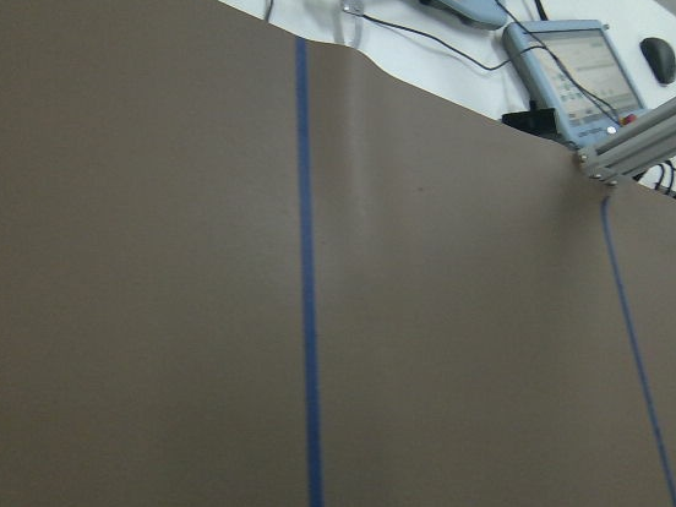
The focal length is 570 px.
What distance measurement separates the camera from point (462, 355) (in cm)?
46.8

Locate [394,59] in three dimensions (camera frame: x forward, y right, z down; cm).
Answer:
(73.0, 7.2, -24.6)

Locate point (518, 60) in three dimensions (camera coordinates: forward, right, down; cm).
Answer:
(86.9, 27.1, -29.0)

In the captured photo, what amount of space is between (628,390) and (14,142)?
57.8cm

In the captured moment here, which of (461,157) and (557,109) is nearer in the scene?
(461,157)

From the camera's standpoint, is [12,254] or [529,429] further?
[529,429]

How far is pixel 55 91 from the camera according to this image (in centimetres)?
35.6

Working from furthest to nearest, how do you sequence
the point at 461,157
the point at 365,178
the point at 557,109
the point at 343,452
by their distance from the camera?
the point at 557,109 > the point at 461,157 > the point at 365,178 > the point at 343,452

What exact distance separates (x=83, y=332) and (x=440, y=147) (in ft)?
1.192

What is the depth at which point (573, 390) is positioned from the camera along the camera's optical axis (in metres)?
0.529

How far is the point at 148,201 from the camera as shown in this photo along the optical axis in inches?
14.37

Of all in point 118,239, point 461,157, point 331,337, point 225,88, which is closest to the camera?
point 118,239

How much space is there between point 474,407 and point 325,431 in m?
0.142

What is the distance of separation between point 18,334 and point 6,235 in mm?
57

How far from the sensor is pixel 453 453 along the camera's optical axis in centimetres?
42.7

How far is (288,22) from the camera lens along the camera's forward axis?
64.5 centimetres

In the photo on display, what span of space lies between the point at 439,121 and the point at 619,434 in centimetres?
34.5

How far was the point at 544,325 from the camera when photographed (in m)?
0.539

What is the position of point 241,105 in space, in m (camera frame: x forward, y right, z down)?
(0.434, -0.073, -0.112)

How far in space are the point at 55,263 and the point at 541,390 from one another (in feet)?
1.330

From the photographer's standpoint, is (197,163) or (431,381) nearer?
(197,163)

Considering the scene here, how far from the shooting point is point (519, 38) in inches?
34.00

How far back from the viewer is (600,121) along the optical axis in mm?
912
